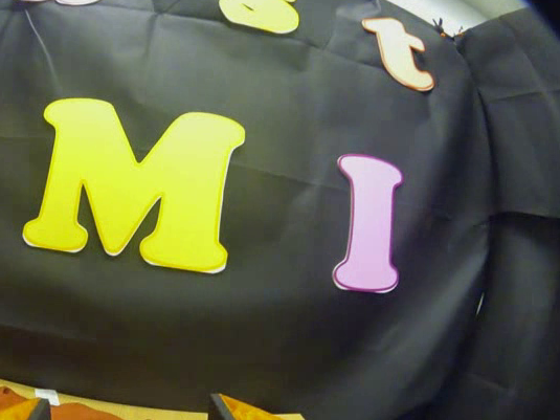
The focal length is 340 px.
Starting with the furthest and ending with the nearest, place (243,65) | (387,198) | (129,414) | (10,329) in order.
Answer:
(387,198) → (243,65) → (129,414) → (10,329)

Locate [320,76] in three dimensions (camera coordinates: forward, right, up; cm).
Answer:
(72.7, 12.3, 33.8)

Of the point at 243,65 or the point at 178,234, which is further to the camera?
the point at 243,65

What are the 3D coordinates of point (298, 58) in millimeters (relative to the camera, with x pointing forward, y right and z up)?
(712, 80, 387)

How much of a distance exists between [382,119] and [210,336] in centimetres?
66.9

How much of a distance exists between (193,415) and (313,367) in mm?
277

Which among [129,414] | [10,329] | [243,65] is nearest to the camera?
[10,329]

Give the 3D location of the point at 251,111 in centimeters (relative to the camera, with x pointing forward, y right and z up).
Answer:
(62.4, -4.0, 21.1)

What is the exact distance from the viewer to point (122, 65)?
52.3 cm

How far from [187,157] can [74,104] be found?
22.6 cm

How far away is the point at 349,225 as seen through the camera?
0.687 metres

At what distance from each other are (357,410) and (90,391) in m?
0.652

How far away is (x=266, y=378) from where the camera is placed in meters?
0.612

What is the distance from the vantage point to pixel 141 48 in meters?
0.545

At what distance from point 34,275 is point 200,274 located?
28.1cm

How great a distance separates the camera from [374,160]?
742mm

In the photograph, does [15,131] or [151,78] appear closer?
[15,131]

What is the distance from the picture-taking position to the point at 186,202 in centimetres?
54.0

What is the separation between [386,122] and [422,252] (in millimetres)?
349

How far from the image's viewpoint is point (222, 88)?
23.85 inches

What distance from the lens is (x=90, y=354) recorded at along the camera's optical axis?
468 mm

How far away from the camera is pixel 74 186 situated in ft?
1.515
